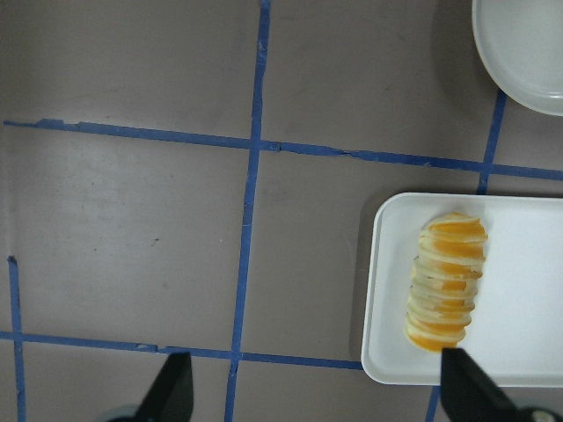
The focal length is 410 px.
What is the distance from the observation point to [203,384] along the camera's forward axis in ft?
1.55

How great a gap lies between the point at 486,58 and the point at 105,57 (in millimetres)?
355

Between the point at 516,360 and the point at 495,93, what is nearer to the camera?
the point at 495,93

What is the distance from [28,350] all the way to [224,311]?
23.0 centimetres

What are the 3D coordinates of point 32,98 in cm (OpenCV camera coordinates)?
(-24.5, -11.0, 39.7)

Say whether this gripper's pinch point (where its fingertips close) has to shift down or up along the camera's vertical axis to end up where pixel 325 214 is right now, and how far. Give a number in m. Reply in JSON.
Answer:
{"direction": "up", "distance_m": 0.054}

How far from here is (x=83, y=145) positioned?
1.340ft

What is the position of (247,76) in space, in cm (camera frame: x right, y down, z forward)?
(-3.4, -13.0, 39.4)

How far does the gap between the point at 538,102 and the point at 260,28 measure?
0.896 ft

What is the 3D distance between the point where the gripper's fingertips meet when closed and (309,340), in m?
0.31

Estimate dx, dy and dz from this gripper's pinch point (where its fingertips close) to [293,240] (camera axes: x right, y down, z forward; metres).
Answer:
(-0.001, -0.026, 0.273)

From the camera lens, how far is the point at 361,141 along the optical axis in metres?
0.41

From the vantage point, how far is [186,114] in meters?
0.40

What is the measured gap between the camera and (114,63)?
15.38 inches

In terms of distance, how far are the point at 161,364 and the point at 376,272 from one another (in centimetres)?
26.4

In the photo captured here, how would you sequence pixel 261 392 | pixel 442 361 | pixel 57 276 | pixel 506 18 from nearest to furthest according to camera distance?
1. pixel 442 361
2. pixel 506 18
3. pixel 57 276
4. pixel 261 392

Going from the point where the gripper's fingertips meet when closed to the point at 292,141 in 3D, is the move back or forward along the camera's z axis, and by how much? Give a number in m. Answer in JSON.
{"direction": "forward", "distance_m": 0.249}

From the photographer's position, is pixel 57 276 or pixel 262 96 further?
pixel 57 276

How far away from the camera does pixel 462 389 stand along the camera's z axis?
0.419ft

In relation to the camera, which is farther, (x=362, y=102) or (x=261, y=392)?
(x=261, y=392)

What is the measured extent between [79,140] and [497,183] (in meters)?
0.43

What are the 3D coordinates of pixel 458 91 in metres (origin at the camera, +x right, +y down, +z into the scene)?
(0.171, -0.116, 0.399)

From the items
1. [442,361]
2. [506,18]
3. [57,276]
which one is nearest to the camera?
[442,361]

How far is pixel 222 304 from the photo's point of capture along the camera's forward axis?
450 mm

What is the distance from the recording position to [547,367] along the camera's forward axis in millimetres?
468

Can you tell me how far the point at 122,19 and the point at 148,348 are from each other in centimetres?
34.4

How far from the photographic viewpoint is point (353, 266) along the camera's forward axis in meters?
0.44
